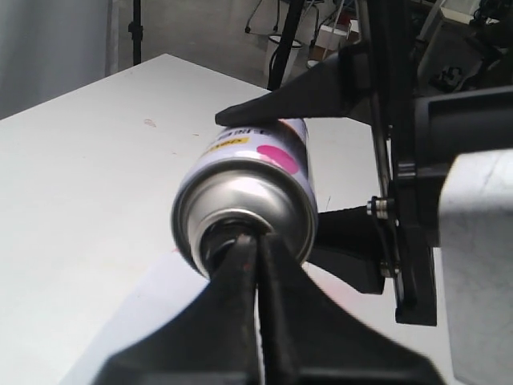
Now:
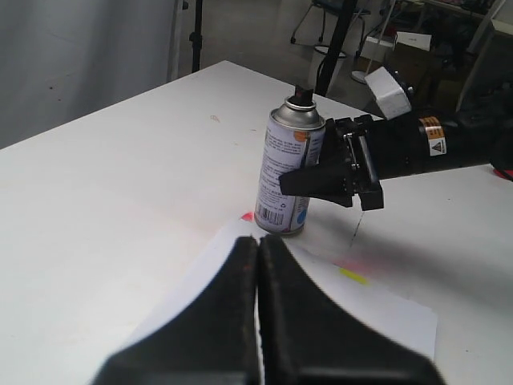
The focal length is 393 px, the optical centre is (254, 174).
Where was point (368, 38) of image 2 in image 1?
[322, 27]
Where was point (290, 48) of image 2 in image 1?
[245, 38]
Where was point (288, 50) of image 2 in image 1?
[243, 39]
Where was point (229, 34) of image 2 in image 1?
[181, 24]
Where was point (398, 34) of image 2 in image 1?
[352, 22]
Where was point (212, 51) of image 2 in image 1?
[163, 42]
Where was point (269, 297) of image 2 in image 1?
on the gripper
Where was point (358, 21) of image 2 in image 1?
[312, 9]
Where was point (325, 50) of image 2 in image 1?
[278, 39]
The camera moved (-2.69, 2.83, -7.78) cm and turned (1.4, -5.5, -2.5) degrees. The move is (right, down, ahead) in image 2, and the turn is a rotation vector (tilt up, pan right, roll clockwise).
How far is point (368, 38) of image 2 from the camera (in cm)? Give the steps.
Same point in image 1: (322, 27)
Lens distortion: small
Corrected for the turn = (322, 27) rotated by (-1.4, 5.5, 2.5) degrees = (367, 39)
Parallax in x = 367 - 368 = -1 px, too small to triangulate
Depth by eye ≈ 361.6 cm
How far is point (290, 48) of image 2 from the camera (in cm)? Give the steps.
Same point in image 1: (245, 38)
Lens distortion: small
Corrected for the turn = (245, 38) rotated by (-1.4, 5.5, 2.5) degrees = (288, 49)
Parallax in x = 288 - 290 = -2 px, too small to triangulate
Depth by eye ≈ 405.1 cm
